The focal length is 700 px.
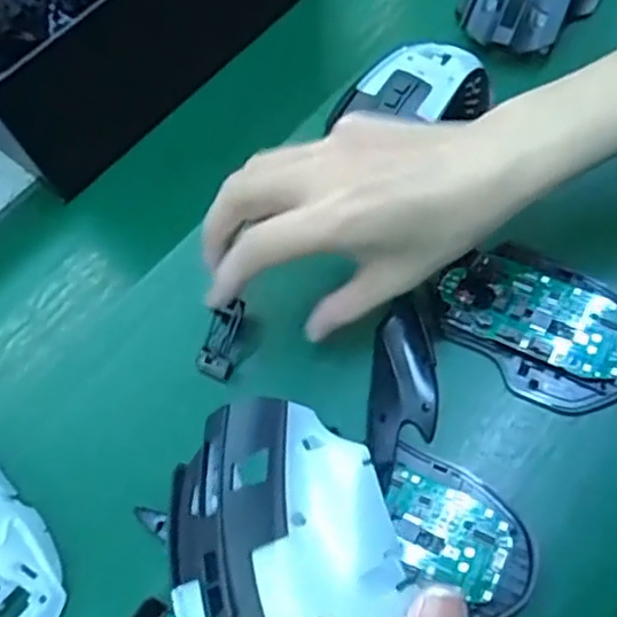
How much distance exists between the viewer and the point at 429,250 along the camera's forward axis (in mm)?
298

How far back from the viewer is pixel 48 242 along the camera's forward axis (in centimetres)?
41.8

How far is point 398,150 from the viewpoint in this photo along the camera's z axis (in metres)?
0.295

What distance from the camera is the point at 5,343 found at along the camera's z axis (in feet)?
1.288

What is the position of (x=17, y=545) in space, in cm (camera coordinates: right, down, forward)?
(-12.8, 10.6, 32.1)

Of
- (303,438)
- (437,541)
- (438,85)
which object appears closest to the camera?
(303,438)

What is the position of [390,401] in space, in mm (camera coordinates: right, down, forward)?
(41, 46, 338)

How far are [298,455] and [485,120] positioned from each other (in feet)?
0.606

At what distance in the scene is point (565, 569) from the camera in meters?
0.299

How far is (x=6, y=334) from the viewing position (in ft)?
1.295

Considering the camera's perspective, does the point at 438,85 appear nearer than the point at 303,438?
No

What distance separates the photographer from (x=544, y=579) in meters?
0.297

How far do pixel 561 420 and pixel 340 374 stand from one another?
0.369 ft

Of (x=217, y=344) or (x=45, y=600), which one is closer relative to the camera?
(x=45, y=600)

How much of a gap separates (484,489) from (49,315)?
0.250 metres

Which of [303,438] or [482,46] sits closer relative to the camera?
[303,438]

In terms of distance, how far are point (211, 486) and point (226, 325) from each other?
0.575 ft

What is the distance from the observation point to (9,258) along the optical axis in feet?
1.369

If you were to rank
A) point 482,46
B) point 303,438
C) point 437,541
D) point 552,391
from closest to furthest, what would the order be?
point 303,438 < point 437,541 < point 552,391 < point 482,46

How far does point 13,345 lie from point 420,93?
0.260m

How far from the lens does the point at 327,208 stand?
28.8 centimetres

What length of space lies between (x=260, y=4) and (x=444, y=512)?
12.91 inches

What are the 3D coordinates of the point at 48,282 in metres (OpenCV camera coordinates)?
(-0.143, -0.013, 0.406)
